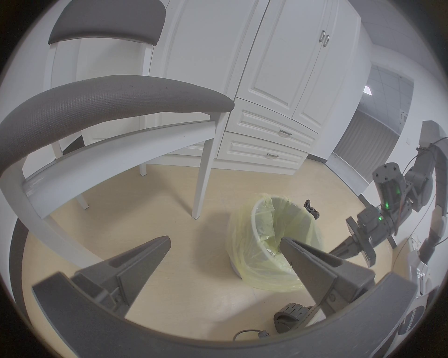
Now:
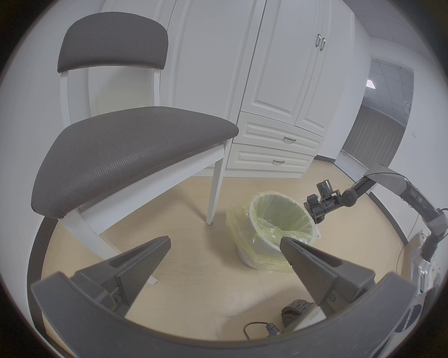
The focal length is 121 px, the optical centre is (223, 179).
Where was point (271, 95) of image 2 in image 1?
[270, 84]
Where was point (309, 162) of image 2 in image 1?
[303, 159]
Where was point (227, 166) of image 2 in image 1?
[217, 157]
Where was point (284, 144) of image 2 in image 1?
[279, 137]
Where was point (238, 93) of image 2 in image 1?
[235, 77]
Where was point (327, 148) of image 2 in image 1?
[320, 148]
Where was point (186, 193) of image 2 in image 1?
[172, 183]
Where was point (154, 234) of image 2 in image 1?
[132, 227]
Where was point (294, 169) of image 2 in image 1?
[287, 164]
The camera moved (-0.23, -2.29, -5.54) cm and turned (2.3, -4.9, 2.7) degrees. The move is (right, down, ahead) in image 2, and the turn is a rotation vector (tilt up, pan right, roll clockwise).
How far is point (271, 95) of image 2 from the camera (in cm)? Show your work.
Match in image 1: (270, 84)
Lens distortion: too large to triangulate
Depth ~ 54.8 cm
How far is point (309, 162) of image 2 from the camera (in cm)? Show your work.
Match in image 1: (303, 159)
Lens distortion: too large to triangulate
Depth ~ 94.9 cm
